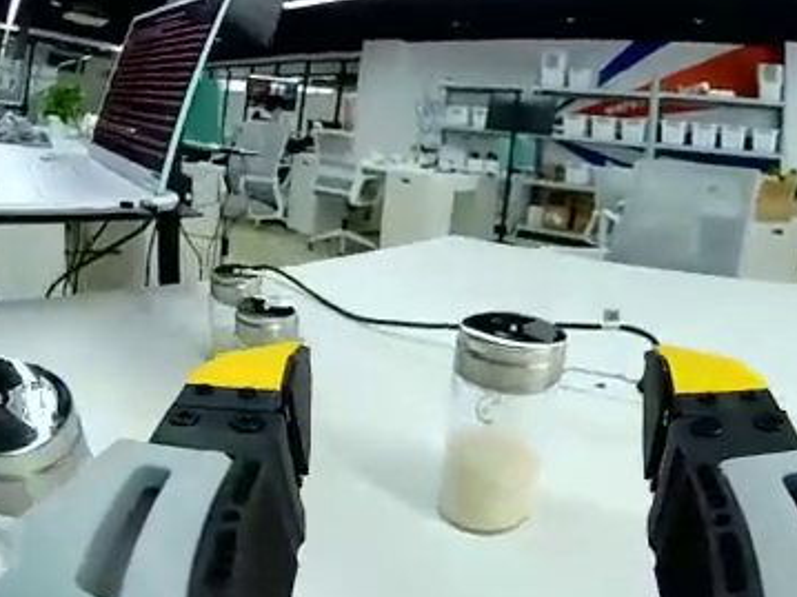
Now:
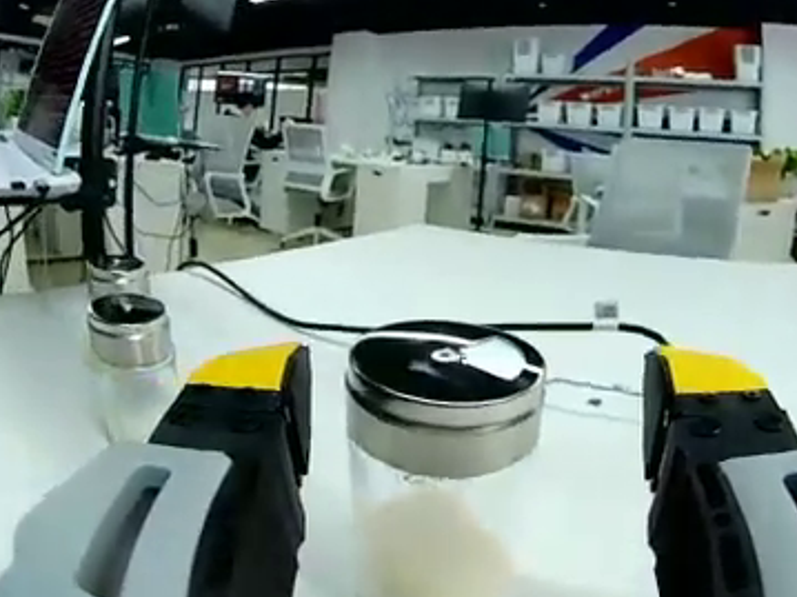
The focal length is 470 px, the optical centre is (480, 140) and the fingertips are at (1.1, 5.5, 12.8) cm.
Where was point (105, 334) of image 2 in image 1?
[251, 325]
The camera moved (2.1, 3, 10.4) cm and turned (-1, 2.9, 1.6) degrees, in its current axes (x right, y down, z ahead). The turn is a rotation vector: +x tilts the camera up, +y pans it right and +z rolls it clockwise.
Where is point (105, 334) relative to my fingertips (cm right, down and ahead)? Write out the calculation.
Match in image 1: (251, 325)
Lens distortion: too large to triangulate
Estimated depth ~ 15.0 cm
Right of the camera ~ -17.3 cm
Down from the camera ~ 8.9 cm
From the fingertips = (right, down, depth) - fingertips = (-17.3, 8.9, 15.0) - (1.1, 5.5, 12.8) = (-18.4, 3.4, 2.2) cm
Would the fingertips close on that exact spot? no
